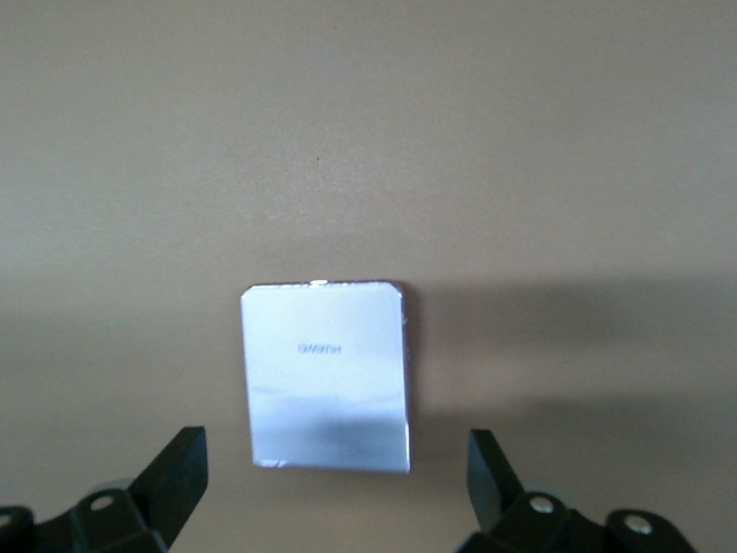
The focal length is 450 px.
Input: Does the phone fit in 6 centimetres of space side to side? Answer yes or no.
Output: no
